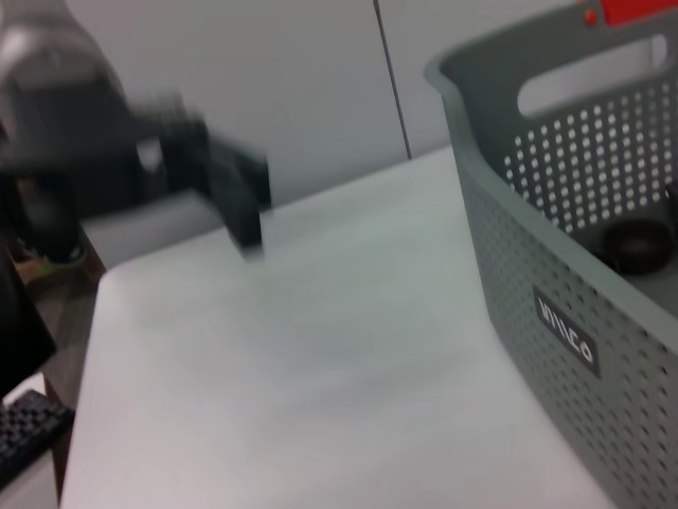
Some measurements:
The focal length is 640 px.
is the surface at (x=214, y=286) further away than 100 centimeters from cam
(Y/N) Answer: N.
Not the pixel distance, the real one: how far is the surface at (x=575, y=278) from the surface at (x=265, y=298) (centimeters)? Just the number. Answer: 35.2
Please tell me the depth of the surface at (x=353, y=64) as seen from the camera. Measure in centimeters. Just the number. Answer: 71.0
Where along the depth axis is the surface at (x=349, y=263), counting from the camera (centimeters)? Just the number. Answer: 59.1
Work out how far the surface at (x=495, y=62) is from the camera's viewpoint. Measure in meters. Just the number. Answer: 0.416
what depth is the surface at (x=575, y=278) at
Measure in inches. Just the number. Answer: 10.8
